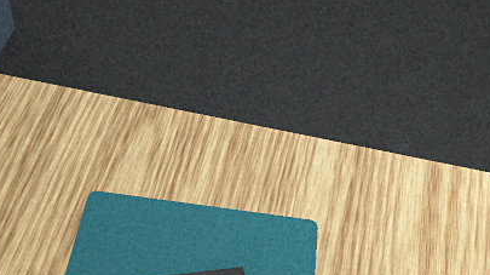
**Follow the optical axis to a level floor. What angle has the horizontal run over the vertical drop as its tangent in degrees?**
41 degrees.

